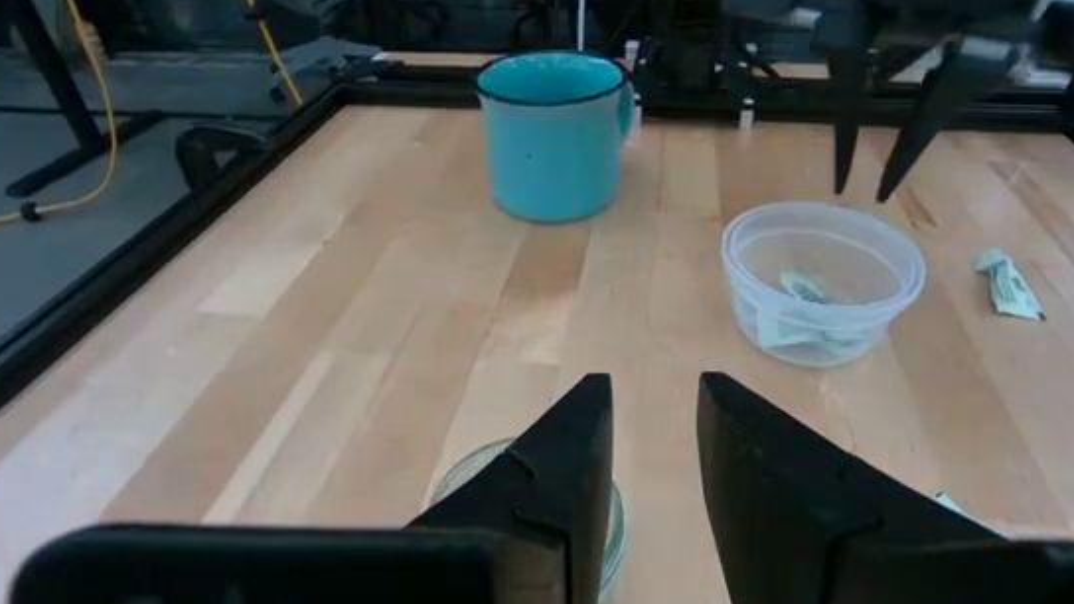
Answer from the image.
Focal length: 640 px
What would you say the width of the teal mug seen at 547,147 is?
0.102 m

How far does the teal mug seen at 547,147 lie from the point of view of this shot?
0.435 m

